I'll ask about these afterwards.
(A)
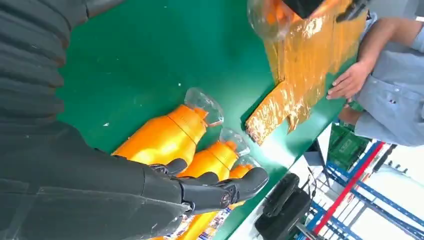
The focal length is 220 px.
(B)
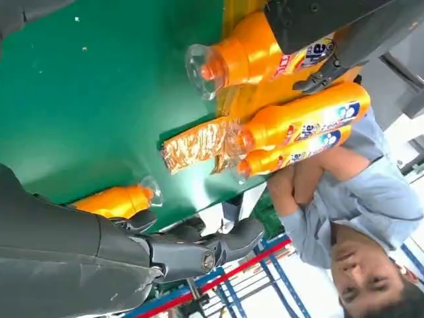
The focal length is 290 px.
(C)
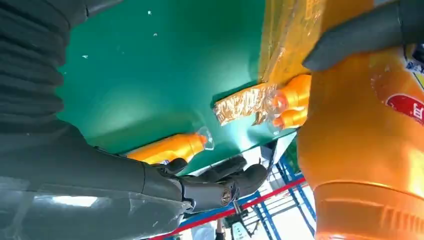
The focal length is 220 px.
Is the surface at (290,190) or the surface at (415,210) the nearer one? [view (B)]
surface at (415,210)

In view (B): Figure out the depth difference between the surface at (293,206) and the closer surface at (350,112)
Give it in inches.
13.5

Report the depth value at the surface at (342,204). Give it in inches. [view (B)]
31.4

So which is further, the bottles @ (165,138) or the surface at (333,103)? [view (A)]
surface at (333,103)

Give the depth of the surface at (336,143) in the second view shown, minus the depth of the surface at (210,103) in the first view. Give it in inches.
14.8

